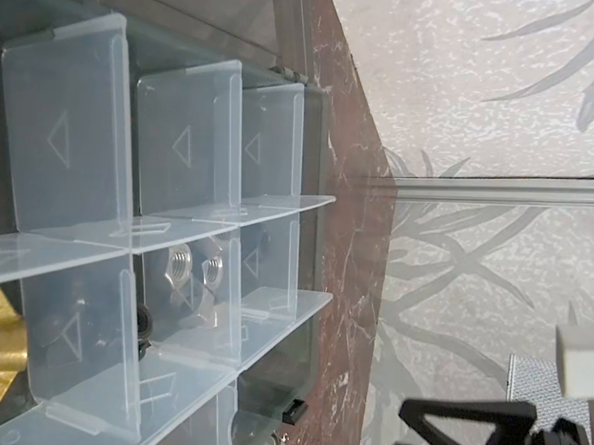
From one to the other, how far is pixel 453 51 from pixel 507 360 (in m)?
0.489

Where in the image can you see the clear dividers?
(63, 141)

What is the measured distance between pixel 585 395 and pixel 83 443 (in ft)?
0.823

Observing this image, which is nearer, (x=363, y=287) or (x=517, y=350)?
(x=363, y=287)

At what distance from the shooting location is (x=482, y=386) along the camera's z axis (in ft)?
2.779

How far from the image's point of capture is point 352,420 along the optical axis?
0.737 metres

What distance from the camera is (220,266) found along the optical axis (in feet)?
0.684

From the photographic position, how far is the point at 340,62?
53.1cm

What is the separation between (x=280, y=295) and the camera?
281 mm

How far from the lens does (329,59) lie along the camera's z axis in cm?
49.7

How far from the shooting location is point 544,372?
29.62 inches

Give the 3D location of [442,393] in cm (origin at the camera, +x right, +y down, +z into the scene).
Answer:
(24.0, 27.9, 85.7)

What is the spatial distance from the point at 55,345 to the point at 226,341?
8.0 cm

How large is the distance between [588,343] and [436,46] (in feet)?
1.374

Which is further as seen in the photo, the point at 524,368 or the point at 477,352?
the point at 477,352

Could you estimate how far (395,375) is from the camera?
2.895ft

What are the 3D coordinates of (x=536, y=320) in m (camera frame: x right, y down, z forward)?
(0.375, 0.156, 0.856)

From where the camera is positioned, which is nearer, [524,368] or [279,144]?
[279,144]
